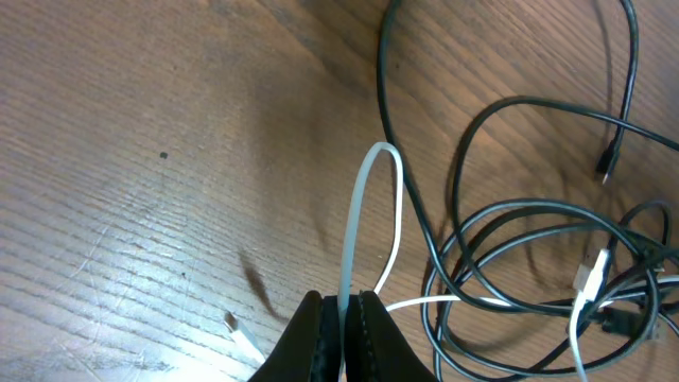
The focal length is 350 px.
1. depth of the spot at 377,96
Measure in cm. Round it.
about 21 cm
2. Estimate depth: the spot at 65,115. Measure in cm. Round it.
about 16 cm
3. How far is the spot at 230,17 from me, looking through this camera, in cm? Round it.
about 18 cm
